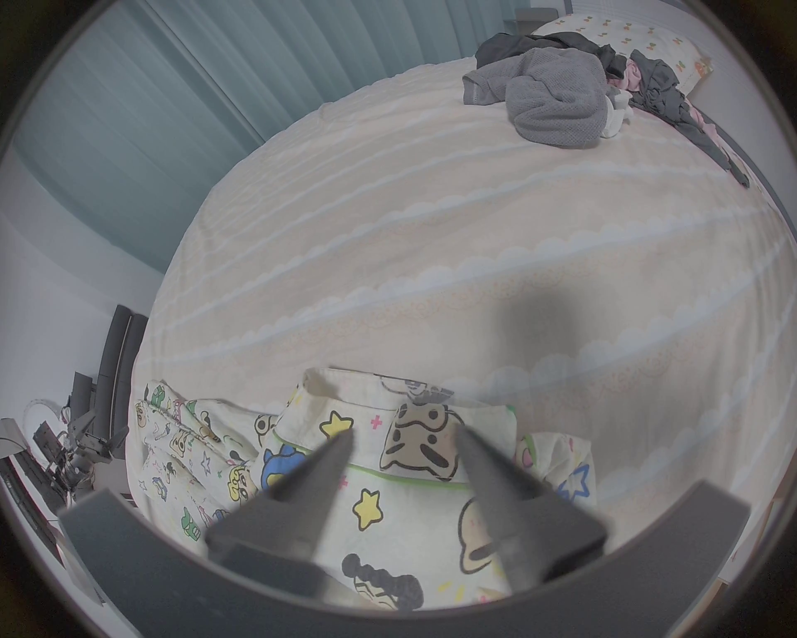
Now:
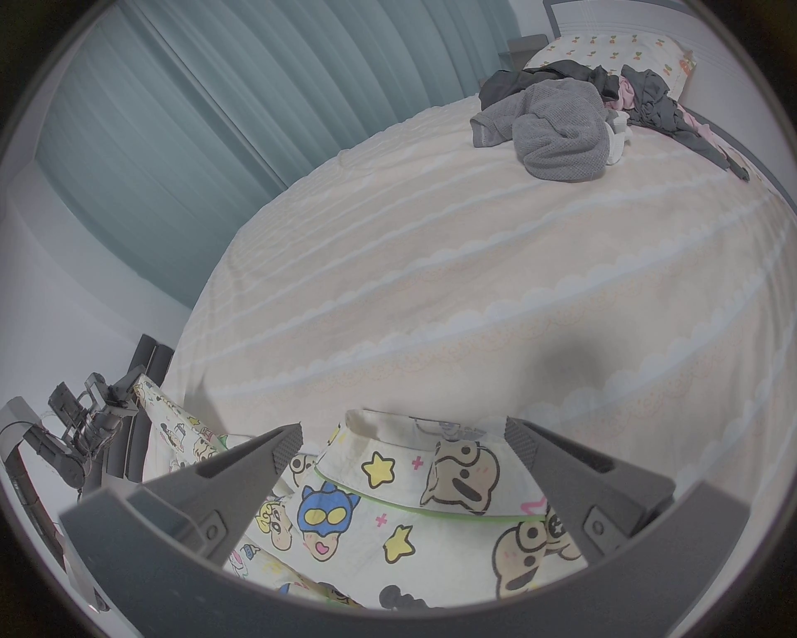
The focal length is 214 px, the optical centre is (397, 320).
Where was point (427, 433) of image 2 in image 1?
[391, 392]
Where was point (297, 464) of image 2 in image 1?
[261, 425]
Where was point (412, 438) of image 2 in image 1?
[375, 396]
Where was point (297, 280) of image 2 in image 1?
[267, 236]
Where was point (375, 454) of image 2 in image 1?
[333, 413]
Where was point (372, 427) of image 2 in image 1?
[333, 386]
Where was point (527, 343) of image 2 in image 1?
[500, 303]
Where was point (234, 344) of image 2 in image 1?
[204, 305]
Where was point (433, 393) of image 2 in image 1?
[397, 351]
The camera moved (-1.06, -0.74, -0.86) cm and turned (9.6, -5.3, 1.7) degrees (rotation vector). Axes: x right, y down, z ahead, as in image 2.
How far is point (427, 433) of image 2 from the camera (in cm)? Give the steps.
In image 1: (391, 392)
Lens distortion: too large to triangulate
Estimated depth ≈ 13.0 cm
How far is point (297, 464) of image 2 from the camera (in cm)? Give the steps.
In image 1: (261, 425)
Lens distortion: too large to triangulate
Estimated depth ≈ 14.8 cm
